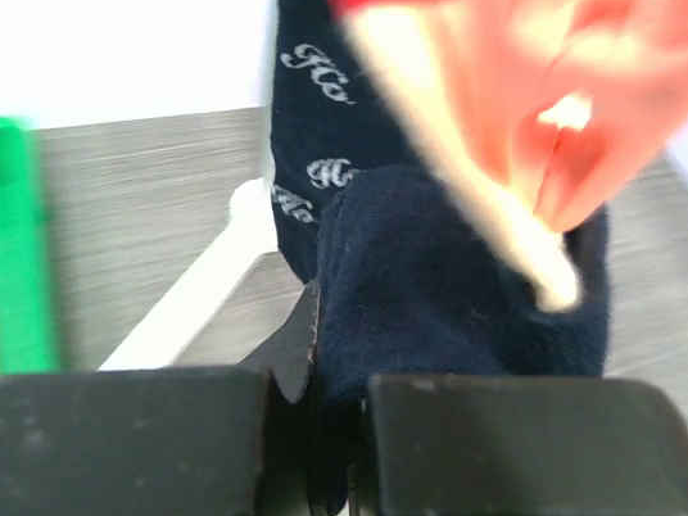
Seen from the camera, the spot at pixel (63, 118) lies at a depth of 432 millimetres.
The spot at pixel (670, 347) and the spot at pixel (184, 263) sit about 409 millimetres from each other.
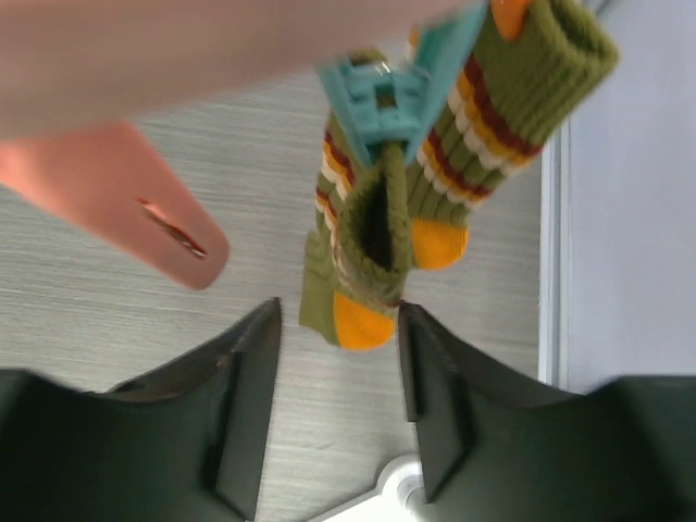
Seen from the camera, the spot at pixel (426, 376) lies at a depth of 106 millimetres.
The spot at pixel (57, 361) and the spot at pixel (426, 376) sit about 386 millimetres from each other.
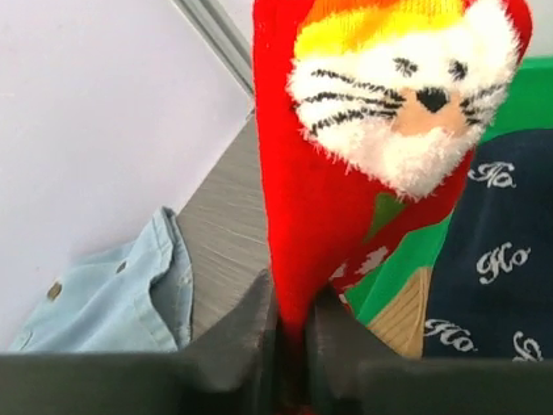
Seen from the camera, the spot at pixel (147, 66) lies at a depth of 577 millimetres.
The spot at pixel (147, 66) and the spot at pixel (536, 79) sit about 407 millimetres from each other.
